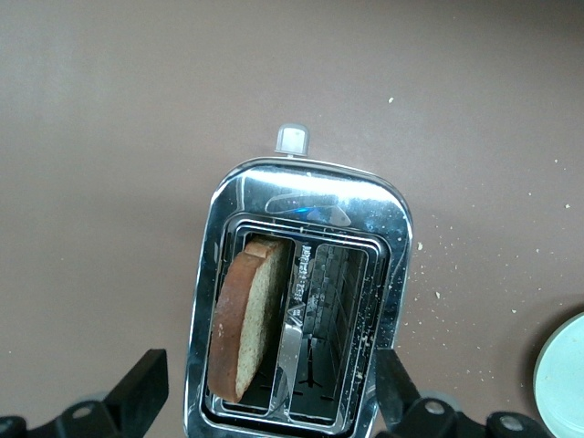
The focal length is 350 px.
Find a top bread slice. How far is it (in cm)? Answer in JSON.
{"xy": [250, 297], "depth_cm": 21.9}
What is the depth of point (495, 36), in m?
0.400
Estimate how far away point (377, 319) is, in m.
0.254
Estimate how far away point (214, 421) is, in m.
0.267
